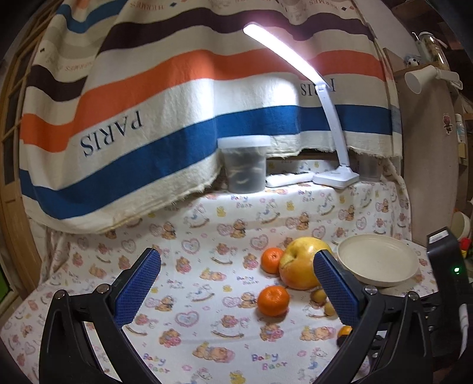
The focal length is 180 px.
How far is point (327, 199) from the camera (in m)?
0.349
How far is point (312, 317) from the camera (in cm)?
19.7
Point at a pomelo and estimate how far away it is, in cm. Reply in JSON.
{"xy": [301, 263], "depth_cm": 23.4}
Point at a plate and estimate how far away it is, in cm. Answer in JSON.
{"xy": [378, 263], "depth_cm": 26.6}
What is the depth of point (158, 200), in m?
0.277
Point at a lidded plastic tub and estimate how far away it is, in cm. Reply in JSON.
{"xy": [244, 165], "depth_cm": 32.8}
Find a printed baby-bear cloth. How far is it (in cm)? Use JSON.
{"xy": [207, 236], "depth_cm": 33.2}
